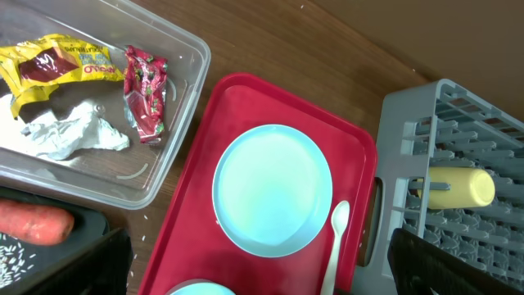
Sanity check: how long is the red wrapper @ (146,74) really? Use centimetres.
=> 10.9 centimetres.
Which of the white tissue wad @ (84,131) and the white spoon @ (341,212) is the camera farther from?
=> The white spoon.
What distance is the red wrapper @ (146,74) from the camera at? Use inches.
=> 12.9 inches.
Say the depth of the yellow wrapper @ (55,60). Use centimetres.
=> 26.9 centimetres.
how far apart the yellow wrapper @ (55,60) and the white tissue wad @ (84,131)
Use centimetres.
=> 7.7 centimetres.
